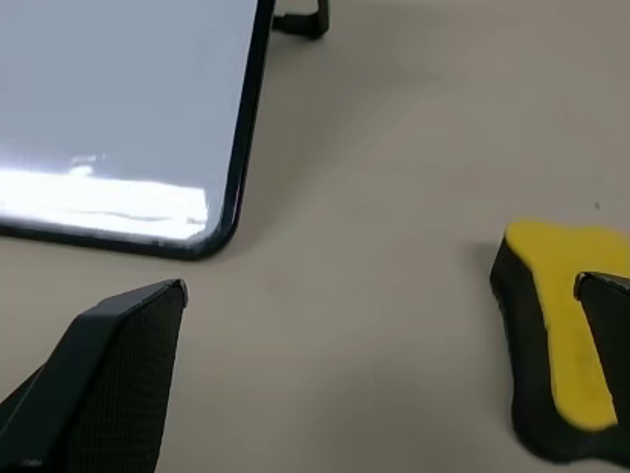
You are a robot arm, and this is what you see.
Quick check: how far is the point at (313, 264) from the yellow eraser at (566, 337)?
75 mm.
How far does the camera sit from the point at (77, 29)?
197 mm.
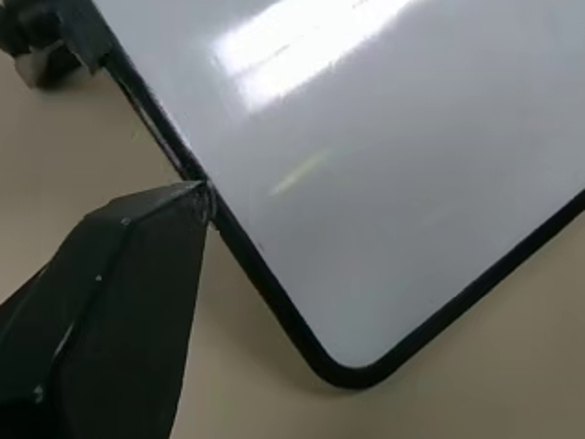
Quick check: how far is the black knob at (28, 32) from the point at (401, 364)?
114 mm.
How far does the camera sit from the point at (0, 355)?
67 mm.
